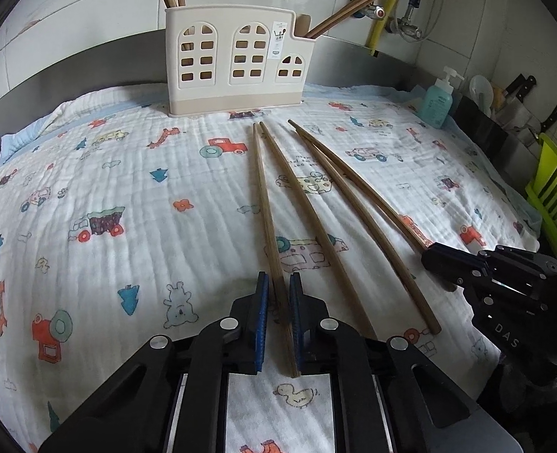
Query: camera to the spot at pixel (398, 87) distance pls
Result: 48.3 cm.
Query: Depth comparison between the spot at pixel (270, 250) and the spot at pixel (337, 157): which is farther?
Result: The spot at pixel (337, 157).
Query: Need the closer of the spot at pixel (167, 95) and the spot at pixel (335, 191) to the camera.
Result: The spot at pixel (335, 191).
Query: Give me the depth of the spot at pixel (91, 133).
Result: 20.2 cm.
